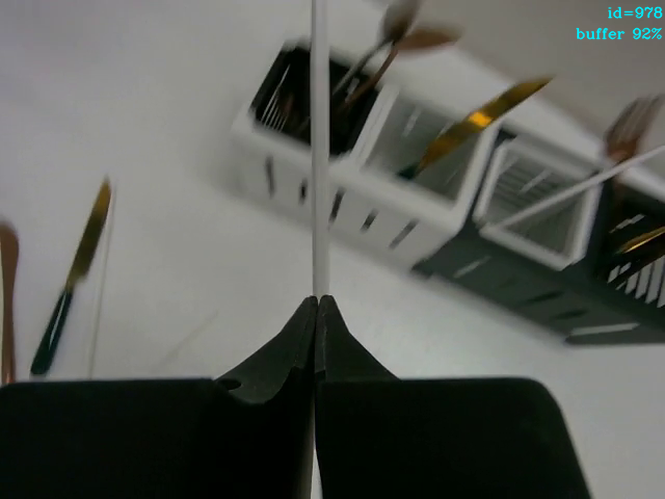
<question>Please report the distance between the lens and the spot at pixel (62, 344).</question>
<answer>Approx. 37.3 cm.</answer>
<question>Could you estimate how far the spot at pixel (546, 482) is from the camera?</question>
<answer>Approx. 2.8 cm.</answer>
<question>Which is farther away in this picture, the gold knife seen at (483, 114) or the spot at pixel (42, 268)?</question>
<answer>The spot at pixel (42, 268).</answer>
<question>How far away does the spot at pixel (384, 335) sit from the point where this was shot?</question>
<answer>Approx. 40.5 cm.</answer>
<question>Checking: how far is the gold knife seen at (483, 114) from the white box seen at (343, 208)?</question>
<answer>Approx. 13.1 cm.</answer>
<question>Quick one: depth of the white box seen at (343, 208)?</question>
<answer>Approx. 35.1 cm.</answer>
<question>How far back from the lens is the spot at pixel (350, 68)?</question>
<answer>Approx. 32.4 cm.</answer>
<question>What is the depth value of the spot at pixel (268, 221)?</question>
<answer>Approx. 42.2 cm.</answer>
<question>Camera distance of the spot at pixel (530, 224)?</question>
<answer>Approx. 37.5 cm.</answer>
